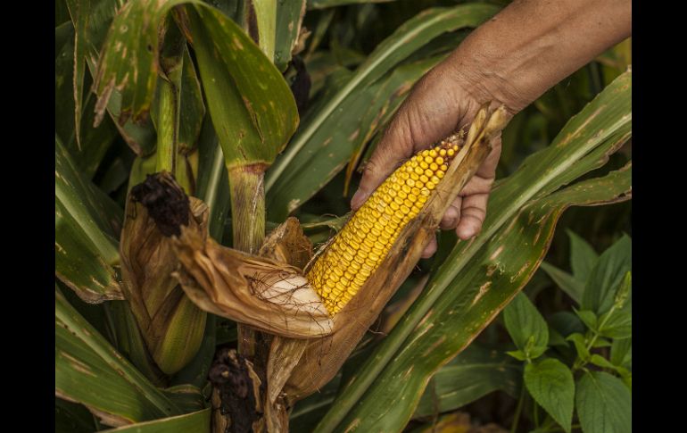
Q: Any idea how far the broad green leaf at (84, 234) is from the corn cob at (377, 227) in m? Answer in a sentence.
A: The distance is about 0.211 meters.
Q: how far away is the plant stem at (248, 227) from the camera in this shot
[m] Answer in a sentence.
A: Its depth is about 0.706 meters.
Q: Estimate how far from the lens the broad green leaf at (84, 234) is. [m] Answer in a sentence.
A: It's 0.720 meters away.
Q: I need the actual distance from the green corn husk at (157, 268) to the corn husk at (298, 302), not the on-screen one. [m] Tell me briefly.
A: About 0.101 meters apart.
Q: In this picture, how far from the camera is the corn cob at (377, 227) in m? Answer in a sentence.
A: That's 0.704 meters.
Q: Depth to the spot at (226, 62), please. [m] Tell me briefly.
A: Roughly 0.654 meters.
